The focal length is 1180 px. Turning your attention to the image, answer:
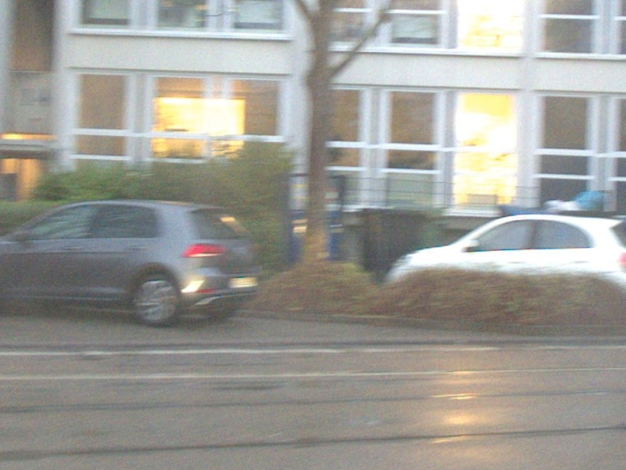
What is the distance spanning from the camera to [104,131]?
89.5ft

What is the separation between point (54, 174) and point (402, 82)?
897 cm

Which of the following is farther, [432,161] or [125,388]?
[432,161]

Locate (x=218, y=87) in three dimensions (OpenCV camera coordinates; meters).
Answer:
(-2.18, -3.26, 27.15)

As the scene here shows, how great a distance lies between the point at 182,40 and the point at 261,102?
5703mm

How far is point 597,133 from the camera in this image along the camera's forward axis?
93.7 ft

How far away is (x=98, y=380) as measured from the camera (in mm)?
9255

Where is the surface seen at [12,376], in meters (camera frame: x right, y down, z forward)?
(-2.39, 1.07, 9.36)

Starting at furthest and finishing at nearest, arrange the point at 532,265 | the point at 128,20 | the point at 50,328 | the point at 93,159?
the point at 128,20, the point at 93,159, the point at 532,265, the point at 50,328

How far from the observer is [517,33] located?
2869 cm

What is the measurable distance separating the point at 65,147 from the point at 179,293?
13.9 m

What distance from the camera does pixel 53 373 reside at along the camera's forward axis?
9537 mm

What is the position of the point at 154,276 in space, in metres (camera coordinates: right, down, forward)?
(-1.89, 0.48, 14.06)

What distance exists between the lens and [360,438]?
7.53 metres

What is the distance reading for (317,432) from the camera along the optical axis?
7757 mm

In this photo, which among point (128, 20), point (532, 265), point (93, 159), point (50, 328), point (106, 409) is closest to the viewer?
point (106, 409)

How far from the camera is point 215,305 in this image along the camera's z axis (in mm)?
15271

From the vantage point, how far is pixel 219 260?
14003 mm

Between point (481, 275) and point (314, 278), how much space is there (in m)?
2.39

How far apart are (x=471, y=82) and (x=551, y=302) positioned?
13.9 m

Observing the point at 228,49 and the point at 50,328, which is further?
the point at 228,49

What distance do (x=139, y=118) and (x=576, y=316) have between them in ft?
63.9

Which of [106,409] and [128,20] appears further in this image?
[128,20]
